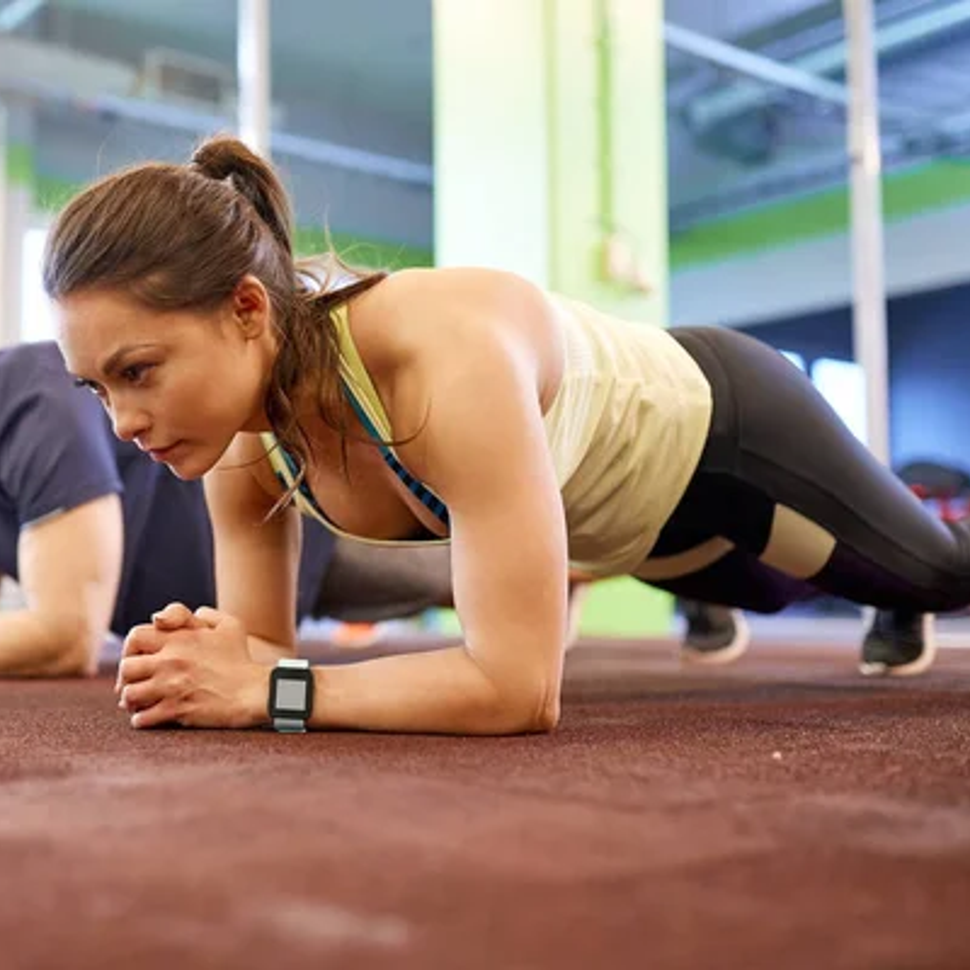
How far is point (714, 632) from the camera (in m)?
2.598
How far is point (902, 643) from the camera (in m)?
2.031
